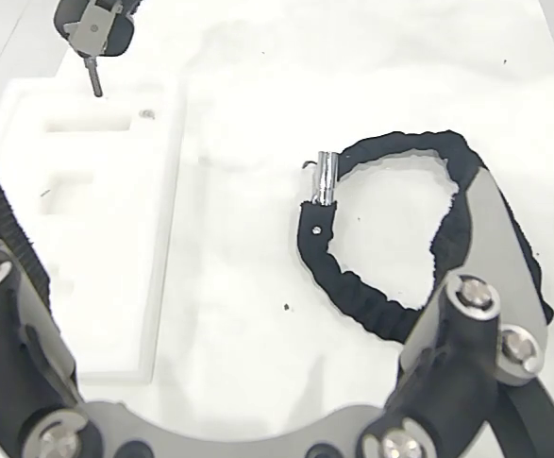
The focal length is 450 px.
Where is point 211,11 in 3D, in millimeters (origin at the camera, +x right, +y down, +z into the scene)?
(-85, -287, 560)

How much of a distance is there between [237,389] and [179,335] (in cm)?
6.4

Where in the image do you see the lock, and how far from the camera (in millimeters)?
[411, 141], 446 millimeters

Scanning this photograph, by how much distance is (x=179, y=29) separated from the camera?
54.7 cm

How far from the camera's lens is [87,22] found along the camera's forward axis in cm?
28.9

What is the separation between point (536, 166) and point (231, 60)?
0.345 meters

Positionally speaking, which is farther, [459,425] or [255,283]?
[255,283]

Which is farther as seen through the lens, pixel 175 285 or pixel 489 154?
pixel 489 154

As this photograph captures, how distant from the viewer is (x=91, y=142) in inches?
17.35

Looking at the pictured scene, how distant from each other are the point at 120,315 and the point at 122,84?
0.818ft

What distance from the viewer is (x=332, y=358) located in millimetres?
386

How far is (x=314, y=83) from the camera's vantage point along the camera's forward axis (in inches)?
19.89

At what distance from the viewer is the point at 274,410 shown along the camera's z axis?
37.2 centimetres

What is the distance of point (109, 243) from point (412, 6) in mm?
466

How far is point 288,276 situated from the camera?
41.3 centimetres

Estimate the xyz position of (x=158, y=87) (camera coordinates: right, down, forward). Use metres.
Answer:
(-0.127, -0.150, 0.459)

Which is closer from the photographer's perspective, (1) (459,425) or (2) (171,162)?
(1) (459,425)

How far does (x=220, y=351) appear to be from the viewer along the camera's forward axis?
388mm
